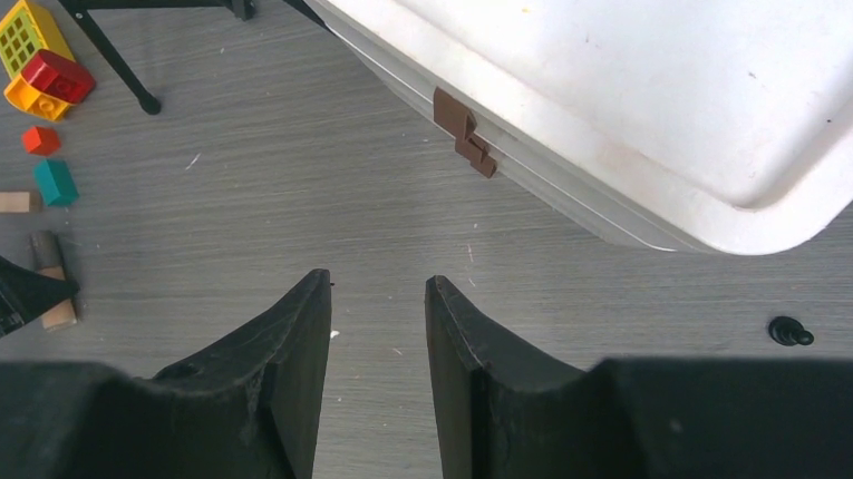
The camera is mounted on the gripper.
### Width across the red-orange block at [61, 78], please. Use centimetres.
4.2 cm

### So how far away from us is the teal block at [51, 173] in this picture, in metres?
0.548 m

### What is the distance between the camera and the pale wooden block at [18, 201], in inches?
22.6 in

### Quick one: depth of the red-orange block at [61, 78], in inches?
20.6 in

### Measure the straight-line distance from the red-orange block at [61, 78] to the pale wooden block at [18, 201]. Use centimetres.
16.7 cm

